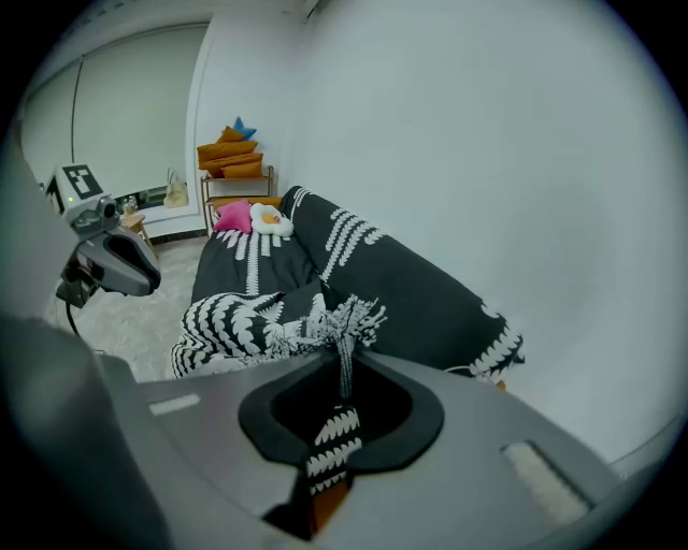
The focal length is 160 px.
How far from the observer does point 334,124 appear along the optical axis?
2.201 ft

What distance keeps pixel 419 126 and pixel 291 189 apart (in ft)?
3.52

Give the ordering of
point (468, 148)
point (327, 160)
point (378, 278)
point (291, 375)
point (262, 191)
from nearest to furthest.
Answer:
point (291, 375)
point (468, 148)
point (378, 278)
point (327, 160)
point (262, 191)

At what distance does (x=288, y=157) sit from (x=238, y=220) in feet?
3.13

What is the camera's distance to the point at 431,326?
34.7cm

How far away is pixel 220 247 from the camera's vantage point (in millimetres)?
728

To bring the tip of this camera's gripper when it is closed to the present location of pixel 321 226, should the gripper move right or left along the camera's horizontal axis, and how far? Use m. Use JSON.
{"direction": "left", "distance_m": 0.118}

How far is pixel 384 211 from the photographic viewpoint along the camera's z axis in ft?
1.72

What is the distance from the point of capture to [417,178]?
1.307 feet

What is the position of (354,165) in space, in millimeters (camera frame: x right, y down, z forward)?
(25, -434, 611)

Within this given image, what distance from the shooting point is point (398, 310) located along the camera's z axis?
16.45 inches

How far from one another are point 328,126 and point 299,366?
106.7cm

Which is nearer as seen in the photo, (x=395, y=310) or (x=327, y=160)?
(x=395, y=310)

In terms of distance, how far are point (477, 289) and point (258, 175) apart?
173.0cm

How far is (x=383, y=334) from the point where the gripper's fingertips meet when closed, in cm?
37.8

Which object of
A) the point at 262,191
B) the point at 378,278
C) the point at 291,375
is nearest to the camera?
the point at 291,375

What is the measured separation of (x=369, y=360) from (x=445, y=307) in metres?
0.33

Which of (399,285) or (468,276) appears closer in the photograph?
(468,276)

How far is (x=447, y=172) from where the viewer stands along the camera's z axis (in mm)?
326

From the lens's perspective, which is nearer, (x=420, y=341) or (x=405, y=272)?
(x=420, y=341)

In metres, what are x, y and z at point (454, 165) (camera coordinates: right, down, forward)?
(0.254, -0.249, 0.308)

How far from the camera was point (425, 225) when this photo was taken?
410 mm

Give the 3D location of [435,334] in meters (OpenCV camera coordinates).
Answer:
(0.204, 0.152, 0.335)

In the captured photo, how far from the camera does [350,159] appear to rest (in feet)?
2.03

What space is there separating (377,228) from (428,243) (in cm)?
20.2

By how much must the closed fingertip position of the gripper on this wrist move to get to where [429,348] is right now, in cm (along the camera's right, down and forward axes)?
(19.9, 13.5, 23.2)

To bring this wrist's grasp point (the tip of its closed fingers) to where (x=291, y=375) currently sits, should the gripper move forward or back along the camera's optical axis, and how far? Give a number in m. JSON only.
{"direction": "back", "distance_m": 0.041}
